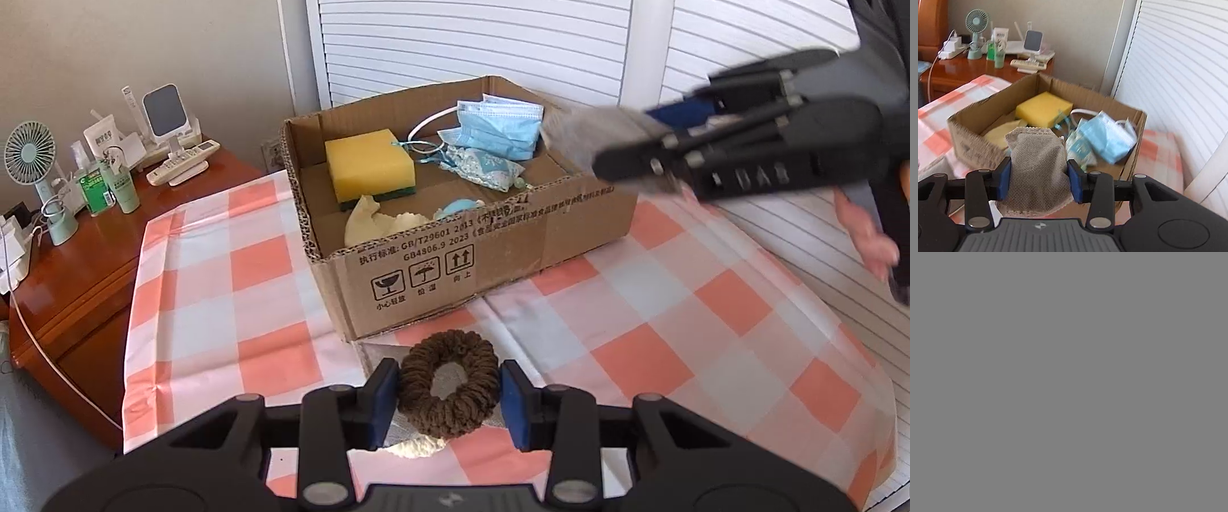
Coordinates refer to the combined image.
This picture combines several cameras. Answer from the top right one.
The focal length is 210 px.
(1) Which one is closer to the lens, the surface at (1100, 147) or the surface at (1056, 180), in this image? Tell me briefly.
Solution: It looks like the surface at (1056, 180) is nearer.
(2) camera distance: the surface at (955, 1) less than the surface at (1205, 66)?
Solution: No.
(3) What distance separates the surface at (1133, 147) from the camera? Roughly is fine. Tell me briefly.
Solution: Around 32 cm.
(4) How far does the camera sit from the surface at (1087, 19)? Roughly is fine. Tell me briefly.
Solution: Roughly 86 cm from the viewpoint.
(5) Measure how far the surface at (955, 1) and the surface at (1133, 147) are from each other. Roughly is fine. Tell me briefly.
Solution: My estimate is 102 cm.
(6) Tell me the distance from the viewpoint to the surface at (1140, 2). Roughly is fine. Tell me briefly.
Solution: The camera is 75 cm from the surface at (1140, 2).
